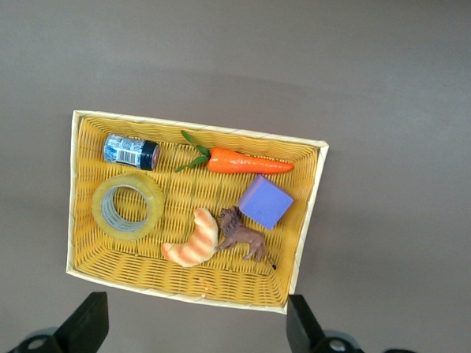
Seen from the camera, does reaching the carrot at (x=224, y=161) from its right put the hand between the tape and the carrot?
no

If a zoomed-in crop is centered on the tape and I want it on the carrot instead, which way do I slide the crop, left or right?
right

